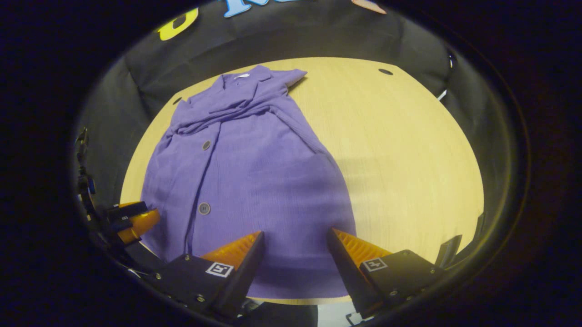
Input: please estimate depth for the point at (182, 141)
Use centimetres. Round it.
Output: 25 centimetres.
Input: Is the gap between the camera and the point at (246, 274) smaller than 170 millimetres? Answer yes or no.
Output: Yes.
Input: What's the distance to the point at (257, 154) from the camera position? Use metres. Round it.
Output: 0.21 metres.
